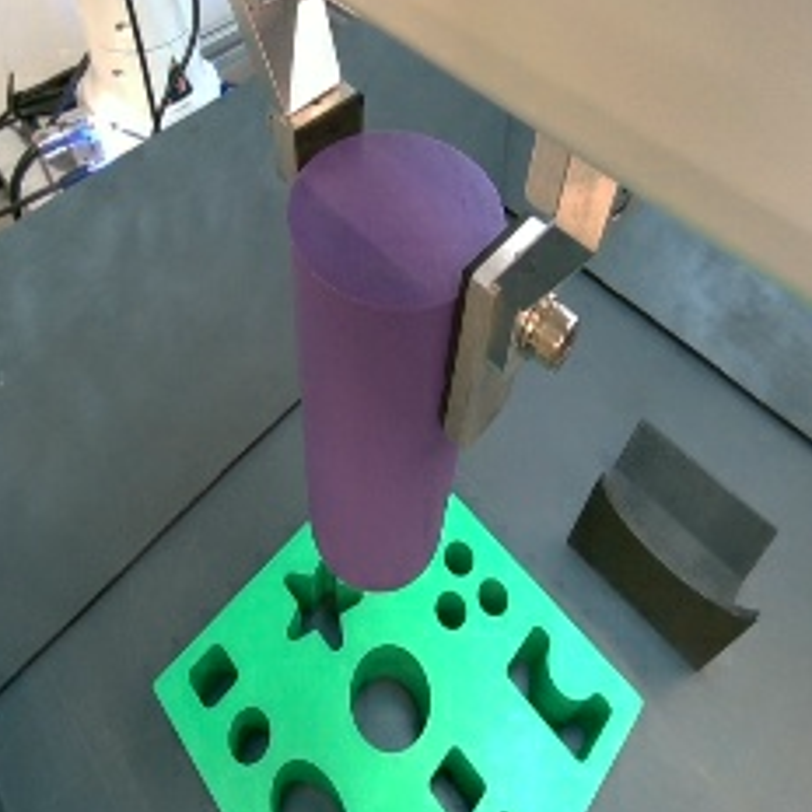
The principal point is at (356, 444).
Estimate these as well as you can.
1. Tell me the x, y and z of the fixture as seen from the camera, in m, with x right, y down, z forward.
[0.267, 0.061, 0.459]
